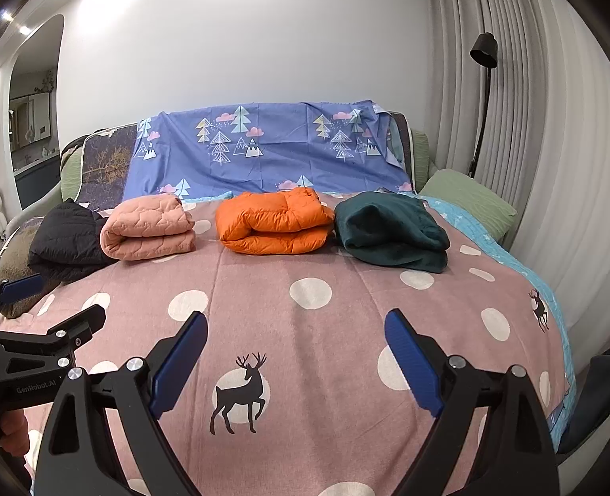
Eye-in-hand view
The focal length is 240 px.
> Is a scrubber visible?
nope
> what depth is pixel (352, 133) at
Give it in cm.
about 110.1cm
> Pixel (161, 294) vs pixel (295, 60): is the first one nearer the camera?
yep
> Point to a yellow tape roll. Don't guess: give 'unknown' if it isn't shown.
unknown
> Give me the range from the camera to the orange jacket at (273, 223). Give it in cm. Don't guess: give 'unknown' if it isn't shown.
about 46.9cm
